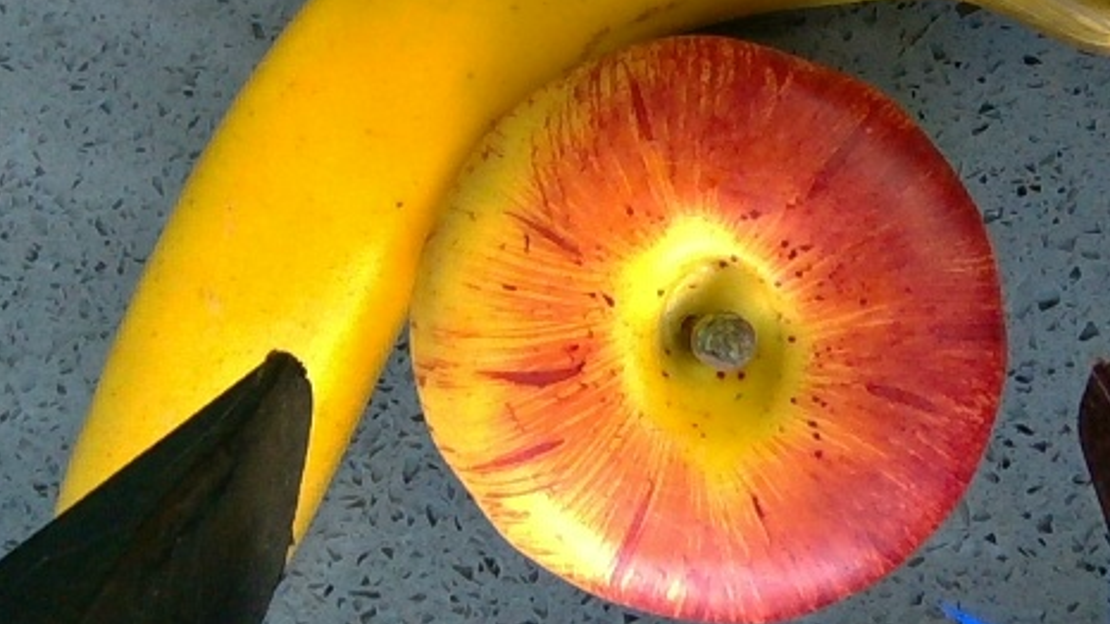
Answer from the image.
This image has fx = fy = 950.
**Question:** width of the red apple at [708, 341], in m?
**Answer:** Around 0.06 metres across.

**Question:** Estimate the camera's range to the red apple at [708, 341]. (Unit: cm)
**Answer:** The red apple at [708, 341] sits about 10 centimetres away.

